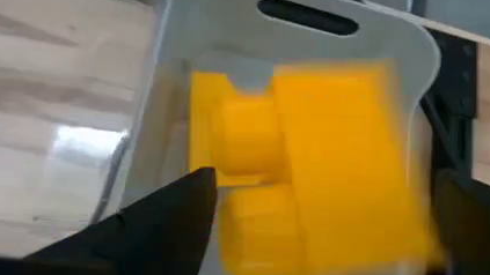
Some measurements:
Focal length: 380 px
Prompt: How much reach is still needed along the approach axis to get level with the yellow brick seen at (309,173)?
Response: Approx. 13 millimetres.

